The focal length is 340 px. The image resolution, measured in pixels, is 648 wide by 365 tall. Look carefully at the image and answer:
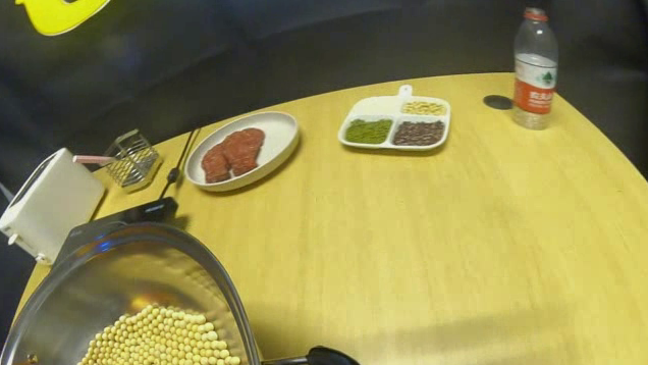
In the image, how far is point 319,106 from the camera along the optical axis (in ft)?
2.128

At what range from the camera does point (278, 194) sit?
0.457 metres

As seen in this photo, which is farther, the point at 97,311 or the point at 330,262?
the point at 330,262

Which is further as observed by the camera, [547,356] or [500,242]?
[500,242]

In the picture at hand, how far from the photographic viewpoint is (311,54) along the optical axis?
63.7cm

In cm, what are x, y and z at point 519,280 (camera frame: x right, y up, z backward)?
(18.6, -9.3, -25.6)

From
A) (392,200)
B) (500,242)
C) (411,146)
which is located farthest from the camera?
(411,146)

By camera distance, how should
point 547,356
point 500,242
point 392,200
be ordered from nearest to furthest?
1. point 547,356
2. point 500,242
3. point 392,200

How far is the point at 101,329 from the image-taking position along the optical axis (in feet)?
0.666

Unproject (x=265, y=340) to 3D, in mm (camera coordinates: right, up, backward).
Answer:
(-58, -172, -280)

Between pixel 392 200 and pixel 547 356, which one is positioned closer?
pixel 547 356

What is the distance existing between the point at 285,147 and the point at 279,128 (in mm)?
111

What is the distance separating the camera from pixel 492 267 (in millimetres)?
276

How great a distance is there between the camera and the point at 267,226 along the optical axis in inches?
16.19

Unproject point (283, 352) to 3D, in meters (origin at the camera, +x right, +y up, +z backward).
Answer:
(-0.038, -0.177, -0.264)

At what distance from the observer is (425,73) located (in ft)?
2.134

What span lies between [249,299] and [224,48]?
1.862ft

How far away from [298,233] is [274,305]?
0.105 m

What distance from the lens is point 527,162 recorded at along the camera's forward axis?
0.379m

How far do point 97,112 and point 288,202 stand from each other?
630 mm

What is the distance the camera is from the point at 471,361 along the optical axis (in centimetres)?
21.0

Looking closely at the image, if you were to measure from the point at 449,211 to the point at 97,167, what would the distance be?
2.851 ft

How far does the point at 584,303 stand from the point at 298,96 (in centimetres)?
65.6
